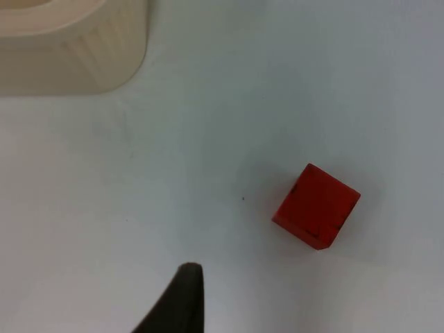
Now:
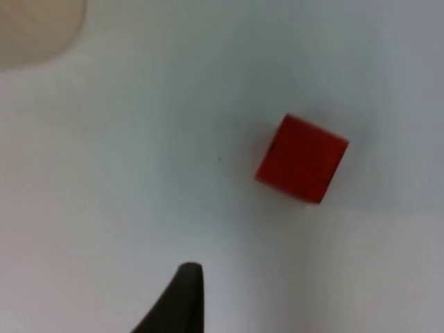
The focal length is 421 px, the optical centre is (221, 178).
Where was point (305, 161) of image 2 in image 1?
[320, 206]
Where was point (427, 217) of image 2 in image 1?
[424, 277]
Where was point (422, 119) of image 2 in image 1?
[425, 189]
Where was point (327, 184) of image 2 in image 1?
[338, 229]
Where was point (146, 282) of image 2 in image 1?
hidden
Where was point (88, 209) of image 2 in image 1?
[120, 227]
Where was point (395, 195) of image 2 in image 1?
[397, 253]
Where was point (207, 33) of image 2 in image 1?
[246, 93]
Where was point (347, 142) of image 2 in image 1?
[358, 195]
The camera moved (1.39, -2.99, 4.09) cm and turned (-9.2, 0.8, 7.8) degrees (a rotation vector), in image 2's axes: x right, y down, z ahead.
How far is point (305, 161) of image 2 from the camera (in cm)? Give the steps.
Match in image 1: (320, 206)
Lens distortion: small
Corrected for the turn = (320, 206) rotated by (9.2, -0.8, -7.8) degrees = (313, 125)
Shift in y = 125 − 161 = -36 px
Pixels from centre = 125 − 178 = -53 px
Depth = (focal length × move down − pixels from centre × move ahead) ÷ shift = (421 × (-2.99) − (-53) × 4.09) ÷ (-36) = (-1258.79 − (-216.77)) ÷ (-36) = -1042.02 ÷ (-36) = 28.9 cm
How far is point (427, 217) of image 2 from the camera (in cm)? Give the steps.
Match in image 1: (424, 277)
Lens distortion: small
Corrected for the turn = (424, 277) rotated by (9.2, -0.8, -7.8) degrees = (420, 180)
Shift in y = 180 − 217 = -37 px
Pixels from centre = 180 − 178 = 2 px
Depth = (focal length × move down − pixels from centre × move ahead) ÷ shift = (421 × (-2.99) − 2 × 4.09) ÷ (-37) = (-1258.79 − 8.18) ÷ (-37) = -1266.97 ÷ (-37) = 34.2 cm
